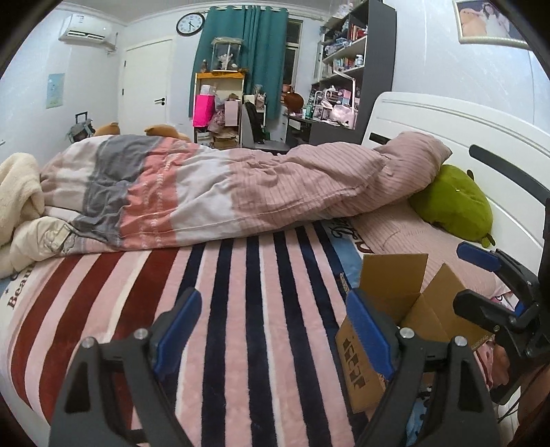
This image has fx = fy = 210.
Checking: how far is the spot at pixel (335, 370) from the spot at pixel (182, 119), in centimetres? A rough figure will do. 315 centimetres
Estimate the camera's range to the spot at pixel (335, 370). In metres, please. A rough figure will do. 0.28 metres
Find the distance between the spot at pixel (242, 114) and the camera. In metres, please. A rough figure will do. 1.74 metres
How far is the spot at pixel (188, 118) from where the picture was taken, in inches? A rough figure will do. 97 inches
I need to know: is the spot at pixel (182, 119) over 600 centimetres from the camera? no
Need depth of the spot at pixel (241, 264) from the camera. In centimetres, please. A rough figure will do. 47 centimetres
